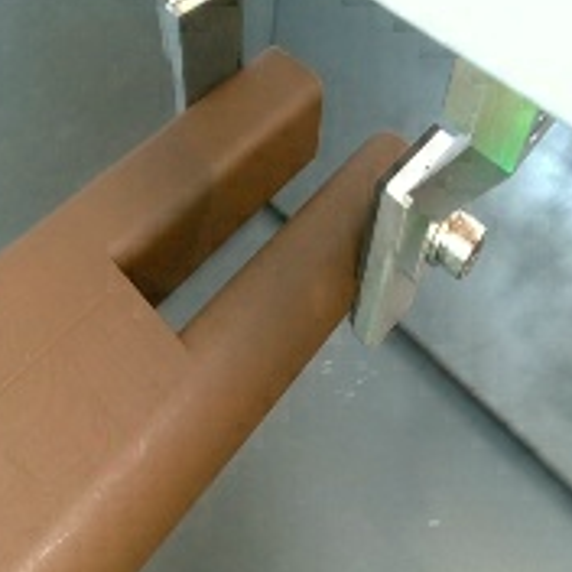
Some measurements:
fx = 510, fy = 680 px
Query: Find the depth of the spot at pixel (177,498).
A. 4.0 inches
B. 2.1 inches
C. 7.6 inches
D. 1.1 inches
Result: A. 4.0 inches
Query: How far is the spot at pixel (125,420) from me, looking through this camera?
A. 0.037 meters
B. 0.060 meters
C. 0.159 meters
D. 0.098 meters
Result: D. 0.098 meters
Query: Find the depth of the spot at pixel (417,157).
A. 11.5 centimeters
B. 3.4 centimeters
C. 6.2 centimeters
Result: A. 11.5 centimeters
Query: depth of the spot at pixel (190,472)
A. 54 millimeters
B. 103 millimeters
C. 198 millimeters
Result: B. 103 millimeters
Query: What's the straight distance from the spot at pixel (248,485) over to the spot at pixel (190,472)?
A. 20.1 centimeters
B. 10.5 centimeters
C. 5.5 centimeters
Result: A. 20.1 centimeters
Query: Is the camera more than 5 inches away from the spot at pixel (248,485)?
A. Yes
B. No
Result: A. Yes
